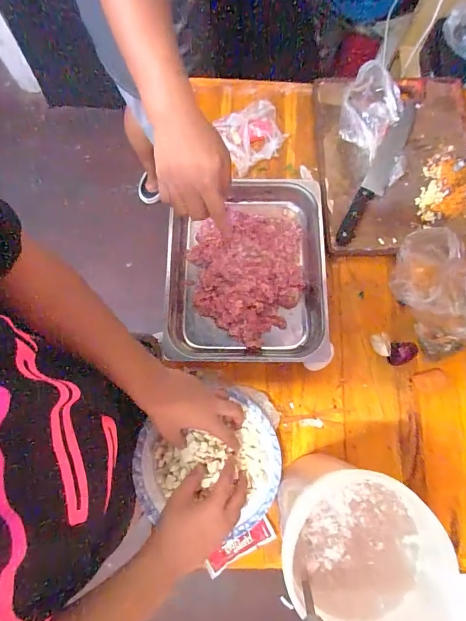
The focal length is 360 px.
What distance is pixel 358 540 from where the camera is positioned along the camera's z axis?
40.6 centimetres

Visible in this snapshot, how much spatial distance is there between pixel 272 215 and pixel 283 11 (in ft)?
3.247

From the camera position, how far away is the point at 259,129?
0.690m

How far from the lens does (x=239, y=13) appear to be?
1249mm

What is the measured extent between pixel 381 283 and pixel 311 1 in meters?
1.073

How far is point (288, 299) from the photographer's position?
1.977 ft

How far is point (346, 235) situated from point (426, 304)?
0.177 m

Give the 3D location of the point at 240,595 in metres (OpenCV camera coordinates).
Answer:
(0.028, 1.025, 1.297)

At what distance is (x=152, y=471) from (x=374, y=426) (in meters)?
0.357

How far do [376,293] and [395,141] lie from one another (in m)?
0.285

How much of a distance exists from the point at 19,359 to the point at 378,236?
578 millimetres

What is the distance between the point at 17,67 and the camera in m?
1.491

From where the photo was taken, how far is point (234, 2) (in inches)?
47.95

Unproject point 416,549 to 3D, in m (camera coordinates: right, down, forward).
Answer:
(0.203, 0.266, 0.400)

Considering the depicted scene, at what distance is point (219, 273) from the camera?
612 mm

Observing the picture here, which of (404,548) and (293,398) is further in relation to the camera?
(293,398)

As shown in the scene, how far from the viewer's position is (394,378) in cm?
59.9

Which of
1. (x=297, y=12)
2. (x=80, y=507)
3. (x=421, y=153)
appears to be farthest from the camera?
(x=297, y=12)

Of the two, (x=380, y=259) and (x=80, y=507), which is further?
(x=380, y=259)

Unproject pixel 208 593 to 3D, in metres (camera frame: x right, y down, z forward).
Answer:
(-0.091, 1.046, 1.331)

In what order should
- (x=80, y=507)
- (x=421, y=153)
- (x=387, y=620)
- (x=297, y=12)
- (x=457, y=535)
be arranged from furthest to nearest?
1. (x=297, y=12)
2. (x=421, y=153)
3. (x=457, y=535)
4. (x=387, y=620)
5. (x=80, y=507)

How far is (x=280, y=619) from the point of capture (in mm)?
1218

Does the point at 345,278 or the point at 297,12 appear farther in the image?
the point at 297,12
